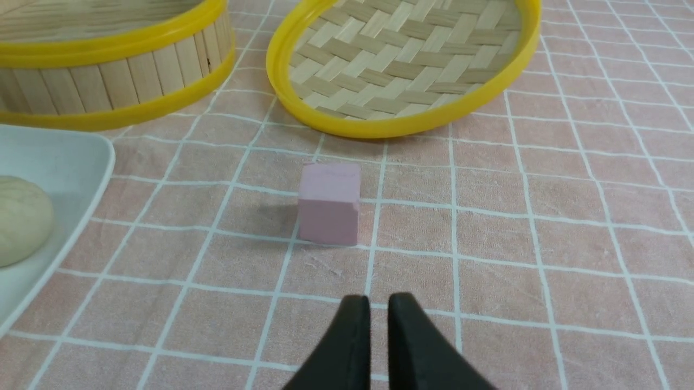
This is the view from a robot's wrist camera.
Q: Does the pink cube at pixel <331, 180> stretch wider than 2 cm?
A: yes
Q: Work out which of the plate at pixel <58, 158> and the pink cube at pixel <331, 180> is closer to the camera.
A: The pink cube is closest.
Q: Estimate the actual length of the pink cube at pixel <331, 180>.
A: 48 mm.
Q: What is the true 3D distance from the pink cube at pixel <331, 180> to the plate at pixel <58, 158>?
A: That's roughly 188 mm.
